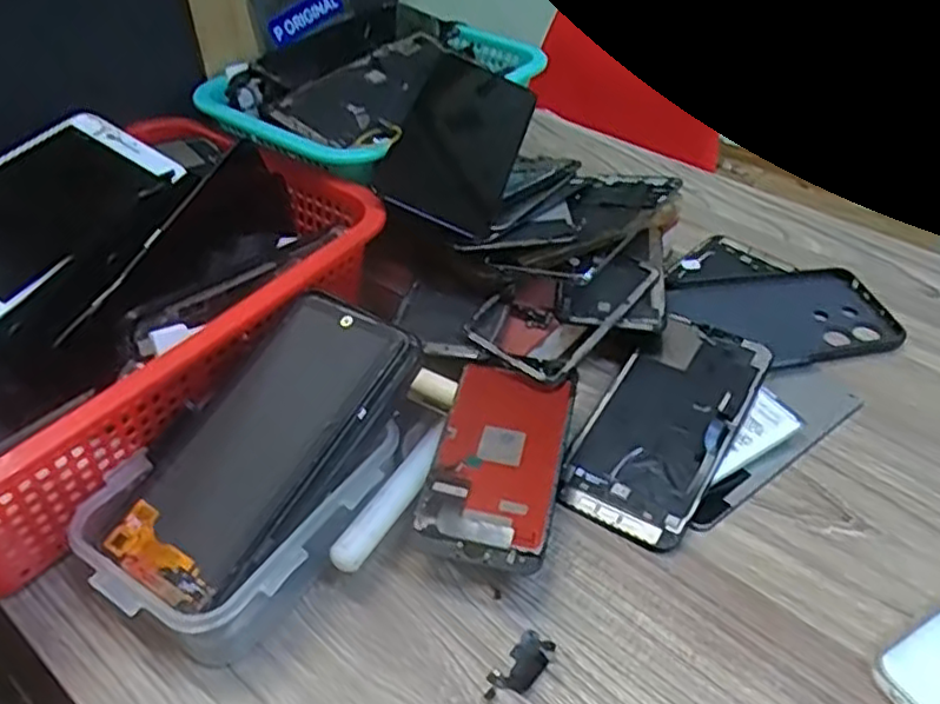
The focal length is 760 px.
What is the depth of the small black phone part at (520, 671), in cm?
33.5
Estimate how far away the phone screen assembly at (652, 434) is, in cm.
42.9
